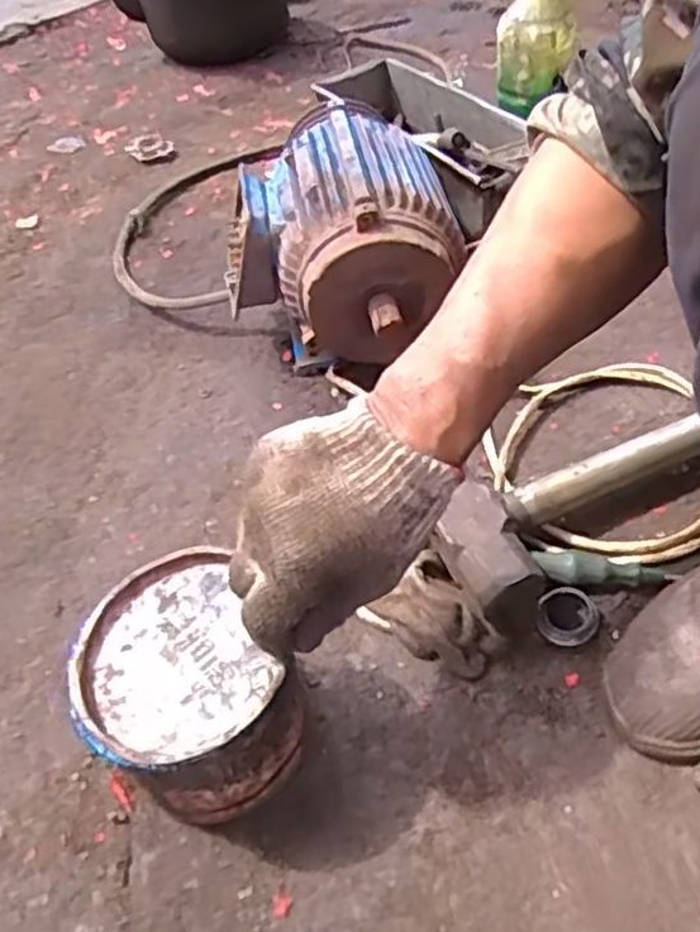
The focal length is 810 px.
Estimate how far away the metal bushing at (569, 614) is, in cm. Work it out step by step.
Edges: (536, 618), (602, 617)
Physical size ≈ 4.6 cm
Size in the image = √((602 − 536)² + (618 − 617)²) = 66 px
Distance from the camera = focal length × physical size ÷ size in the image = 810 × 4.6 ÷ 66 = 56.5 cm
